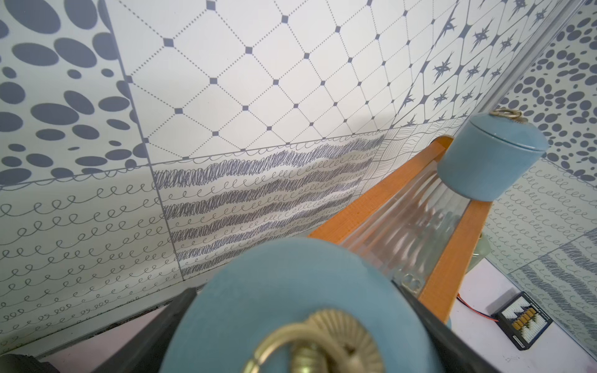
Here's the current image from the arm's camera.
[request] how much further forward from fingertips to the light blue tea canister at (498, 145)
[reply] 14.5 cm.
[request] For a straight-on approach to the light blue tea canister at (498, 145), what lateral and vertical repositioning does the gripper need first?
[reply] 21.0 cm right / 2.2 cm up.
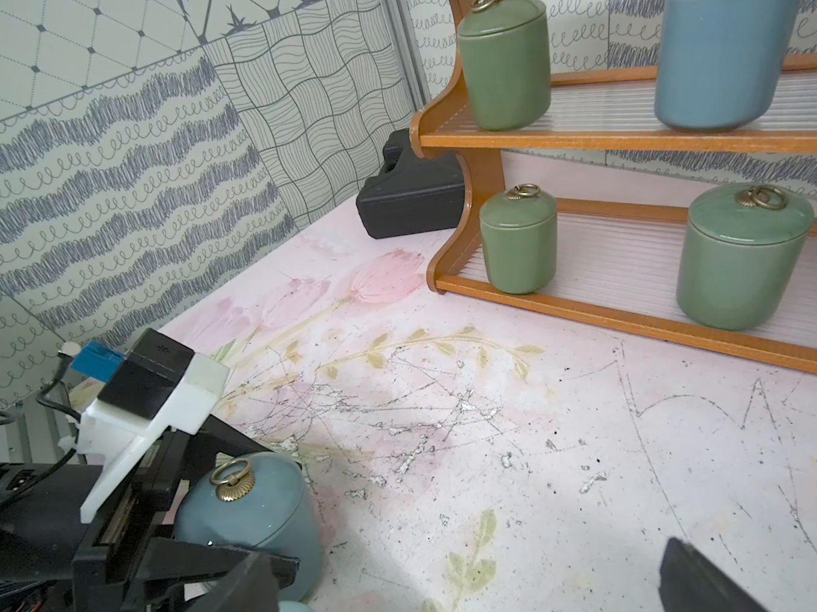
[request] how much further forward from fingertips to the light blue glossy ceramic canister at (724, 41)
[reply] 22.9 cm.
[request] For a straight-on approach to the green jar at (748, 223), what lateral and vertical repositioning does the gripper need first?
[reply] 20.0 cm right / 3.0 cm up.
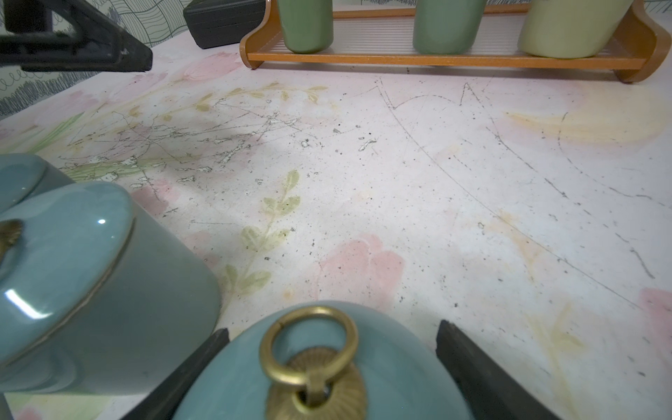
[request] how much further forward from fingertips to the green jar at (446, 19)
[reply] 27.0 cm.
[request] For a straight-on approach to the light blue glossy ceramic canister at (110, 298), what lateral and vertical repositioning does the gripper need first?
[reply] 8.7 cm left / 1.7 cm up.
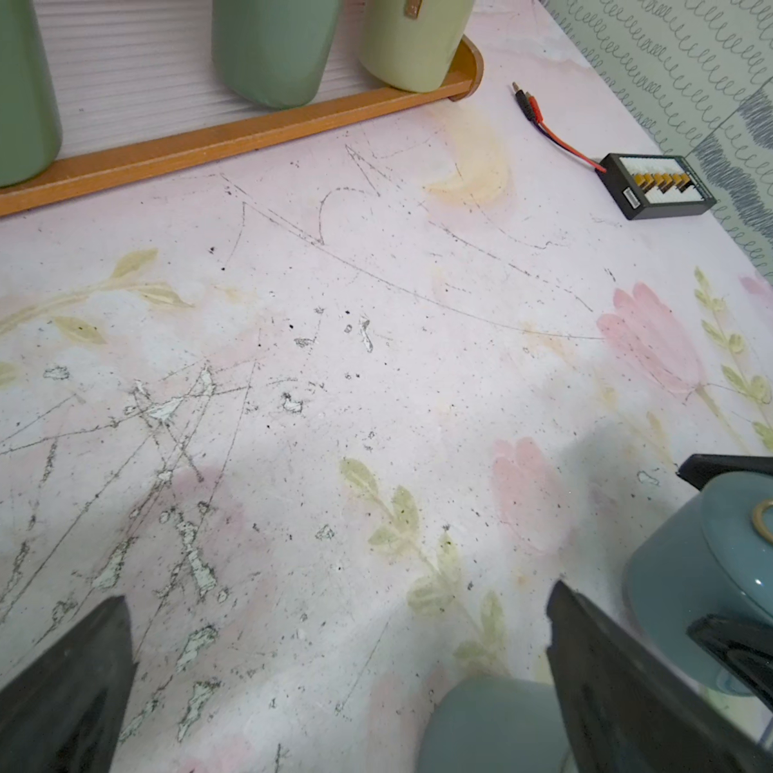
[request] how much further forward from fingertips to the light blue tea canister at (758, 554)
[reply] 6.7 cm.
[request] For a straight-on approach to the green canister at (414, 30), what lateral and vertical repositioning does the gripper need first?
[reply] 5.2 cm right / 15.5 cm up.
